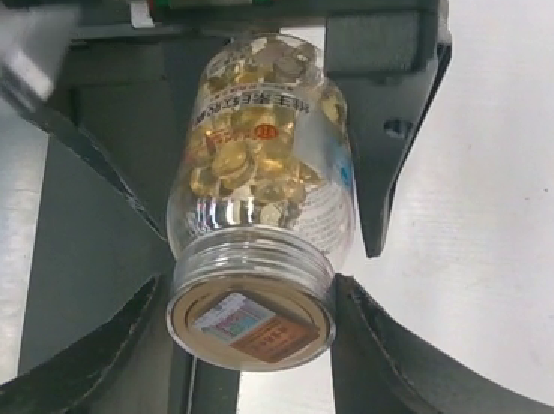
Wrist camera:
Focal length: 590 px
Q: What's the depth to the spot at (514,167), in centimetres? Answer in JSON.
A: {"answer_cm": 37.9}
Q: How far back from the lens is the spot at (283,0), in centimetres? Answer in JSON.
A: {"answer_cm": 12.9}
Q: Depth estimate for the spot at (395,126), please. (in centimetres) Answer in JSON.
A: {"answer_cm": 15.9}
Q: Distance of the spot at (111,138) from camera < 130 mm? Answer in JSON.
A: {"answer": false}
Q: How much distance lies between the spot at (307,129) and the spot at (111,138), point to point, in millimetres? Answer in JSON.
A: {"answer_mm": 76}
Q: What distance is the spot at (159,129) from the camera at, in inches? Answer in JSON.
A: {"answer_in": 8.7}
